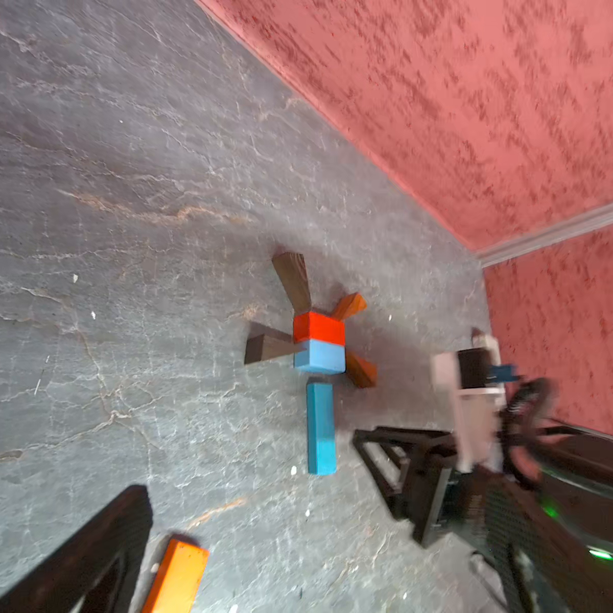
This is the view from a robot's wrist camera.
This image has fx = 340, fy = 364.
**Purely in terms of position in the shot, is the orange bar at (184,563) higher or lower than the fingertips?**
The orange bar at (184,563) is lower in the shot.

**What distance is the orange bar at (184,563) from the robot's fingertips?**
The orange bar at (184,563) sits 228 millimeters from the gripper's fingertips.

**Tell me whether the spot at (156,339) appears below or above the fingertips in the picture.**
The spot at (156,339) appears above the fingertips in the picture.

